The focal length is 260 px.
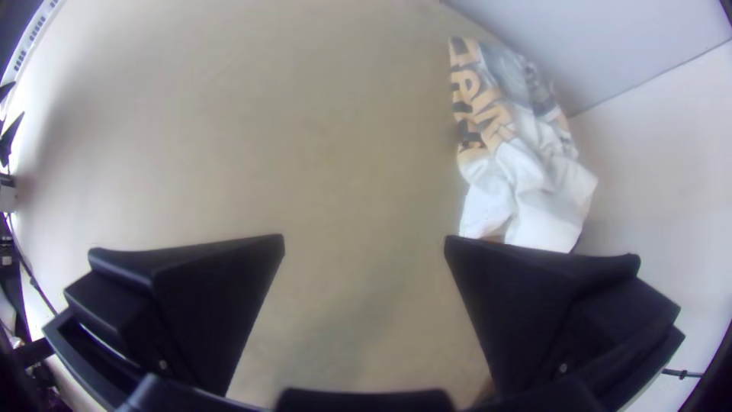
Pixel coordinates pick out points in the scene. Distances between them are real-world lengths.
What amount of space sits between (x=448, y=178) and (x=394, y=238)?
0.095m

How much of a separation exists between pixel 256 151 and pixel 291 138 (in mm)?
40

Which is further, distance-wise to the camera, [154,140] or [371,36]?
[371,36]

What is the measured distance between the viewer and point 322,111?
0.913 ft

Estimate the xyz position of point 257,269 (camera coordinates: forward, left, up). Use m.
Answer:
(0.078, 0.036, -0.032)

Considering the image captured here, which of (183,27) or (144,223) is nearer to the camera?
(144,223)

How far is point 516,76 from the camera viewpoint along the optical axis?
0.279m

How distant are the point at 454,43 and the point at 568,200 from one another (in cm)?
25.0

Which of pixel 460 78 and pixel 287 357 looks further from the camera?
pixel 460 78

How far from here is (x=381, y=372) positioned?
0.244 meters

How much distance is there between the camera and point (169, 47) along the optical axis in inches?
9.64

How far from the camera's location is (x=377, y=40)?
309 mm

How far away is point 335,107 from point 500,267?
24.9 centimetres

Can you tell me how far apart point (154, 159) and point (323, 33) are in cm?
25.7

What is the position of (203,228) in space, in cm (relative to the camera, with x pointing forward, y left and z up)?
(23.1, 17.0, -5.6)

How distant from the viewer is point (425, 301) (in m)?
0.270

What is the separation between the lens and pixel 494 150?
26.5 cm

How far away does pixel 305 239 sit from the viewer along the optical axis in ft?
0.832

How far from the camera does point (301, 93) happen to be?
0.276 m

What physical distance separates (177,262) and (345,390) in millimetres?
300

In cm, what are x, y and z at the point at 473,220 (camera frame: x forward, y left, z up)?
(25.4, -11.0, -4.8)
